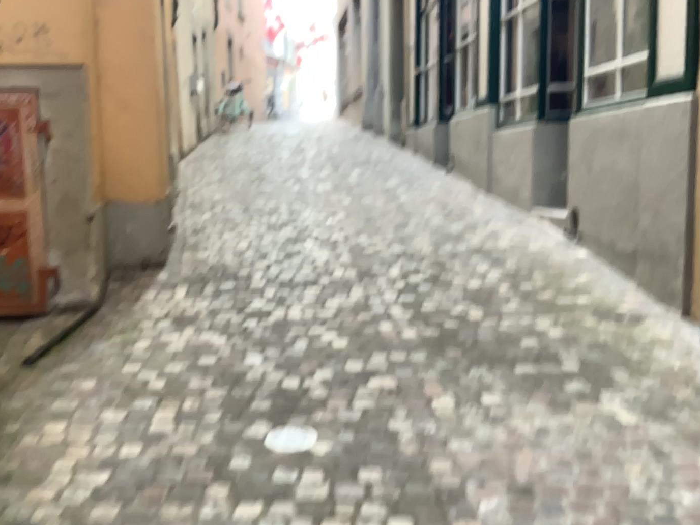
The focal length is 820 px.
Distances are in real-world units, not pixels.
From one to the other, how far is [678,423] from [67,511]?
7.50 ft

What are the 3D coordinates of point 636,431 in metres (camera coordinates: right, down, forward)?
(1.09, 0.64, 3.19)

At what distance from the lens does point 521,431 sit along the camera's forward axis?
3.19m

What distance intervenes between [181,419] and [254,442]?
0.35 m

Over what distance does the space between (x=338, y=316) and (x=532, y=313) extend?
1.07m

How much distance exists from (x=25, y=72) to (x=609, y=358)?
137 inches

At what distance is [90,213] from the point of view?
4.77 metres

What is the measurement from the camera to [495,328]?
14.4 ft

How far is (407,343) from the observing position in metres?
4.16

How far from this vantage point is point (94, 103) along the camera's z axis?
15.5ft

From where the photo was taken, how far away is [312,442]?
10.0 feet

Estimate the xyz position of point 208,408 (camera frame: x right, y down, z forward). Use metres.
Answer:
(-0.57, 0.59, 3.31)

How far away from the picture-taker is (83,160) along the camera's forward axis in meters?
4.72

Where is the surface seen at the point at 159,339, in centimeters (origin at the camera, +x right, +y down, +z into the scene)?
(-97, 39, 414)

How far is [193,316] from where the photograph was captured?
4528 mm

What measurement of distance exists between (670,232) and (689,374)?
3.15 feet

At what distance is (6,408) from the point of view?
10.6 ft
